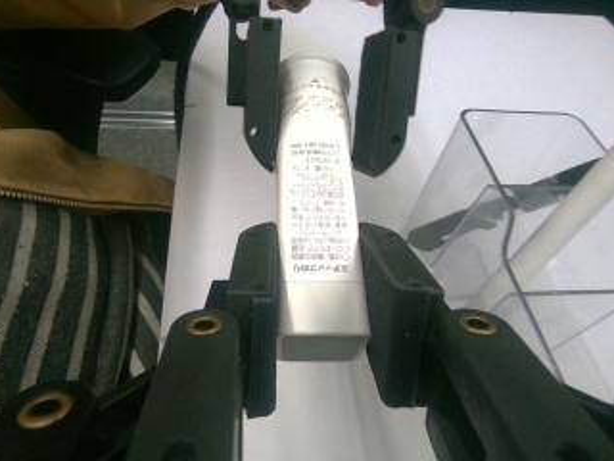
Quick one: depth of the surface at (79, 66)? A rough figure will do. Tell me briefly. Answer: The surface at (79, 66) appears at a camera distance of 33 cm.
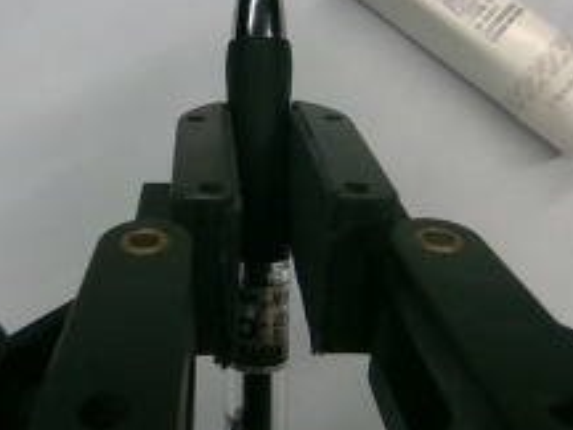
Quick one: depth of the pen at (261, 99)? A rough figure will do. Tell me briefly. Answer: The pen at (261, 99) appears at a camera distance of 11 cm.
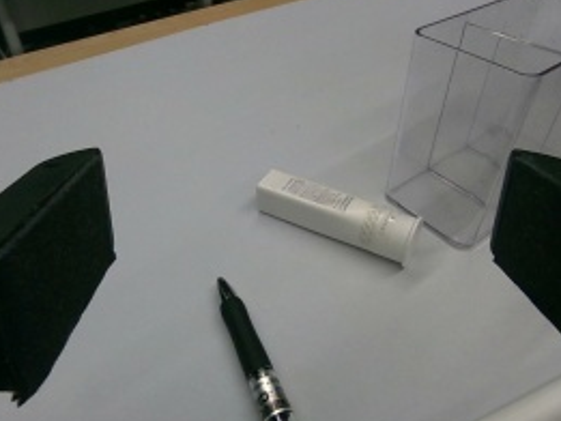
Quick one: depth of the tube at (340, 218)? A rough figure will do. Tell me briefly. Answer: The tube at (340, 218) appears at a camera distance of 24 cm.
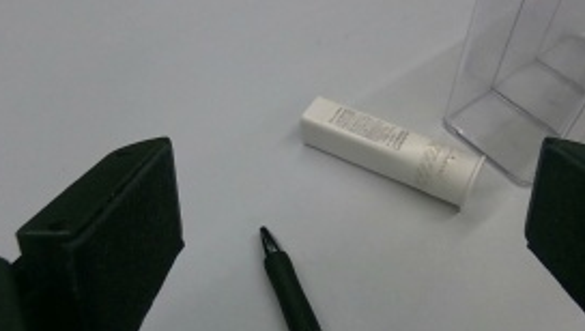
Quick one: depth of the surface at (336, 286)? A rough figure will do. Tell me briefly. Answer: The surface at (336, 286) appears at a camera distance of 20 cm.
